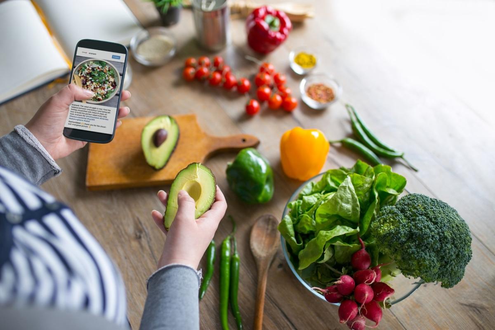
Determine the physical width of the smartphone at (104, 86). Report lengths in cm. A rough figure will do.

8 cm

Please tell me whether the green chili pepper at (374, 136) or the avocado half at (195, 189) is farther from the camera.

the green chili pepper

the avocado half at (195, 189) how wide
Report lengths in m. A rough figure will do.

0.06 m

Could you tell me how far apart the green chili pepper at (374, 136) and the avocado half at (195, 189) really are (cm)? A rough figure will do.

35 cm

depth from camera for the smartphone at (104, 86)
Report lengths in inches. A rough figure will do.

30 in

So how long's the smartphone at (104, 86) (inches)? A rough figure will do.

6 in

